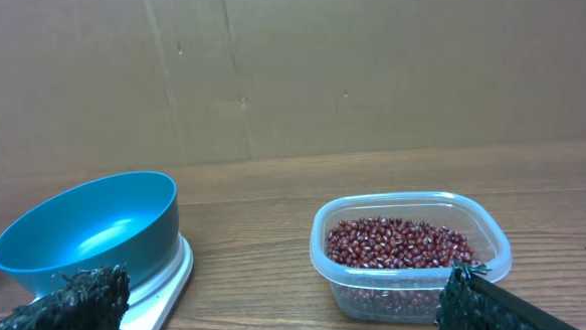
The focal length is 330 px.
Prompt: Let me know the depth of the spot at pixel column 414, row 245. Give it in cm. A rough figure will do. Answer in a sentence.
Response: Along the camera's viewing axis, the spot at pixel column 414, row 245 is 30 cm out.

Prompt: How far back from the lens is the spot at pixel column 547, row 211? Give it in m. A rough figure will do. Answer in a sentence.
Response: The camera sees the spot at pixel column 547, row 211 at a depth of 0.40 m.

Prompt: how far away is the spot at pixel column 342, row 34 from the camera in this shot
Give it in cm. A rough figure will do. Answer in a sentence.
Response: The spot at pixel column 342, row 34 appears at a camera distance of 54 cm.

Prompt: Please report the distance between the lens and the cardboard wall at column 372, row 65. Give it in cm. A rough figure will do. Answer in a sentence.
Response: Along the camera's viewing axis, the cardboard wall at column 372, row 65 is 56 cm out.

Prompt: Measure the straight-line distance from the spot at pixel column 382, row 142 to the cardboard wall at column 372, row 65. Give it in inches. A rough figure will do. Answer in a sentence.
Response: The distance of the spot at pixel column 382, row 142 from the cardboard wall at column 372, row 65 is about 6 in.

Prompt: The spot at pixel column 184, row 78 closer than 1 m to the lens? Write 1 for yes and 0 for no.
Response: 1

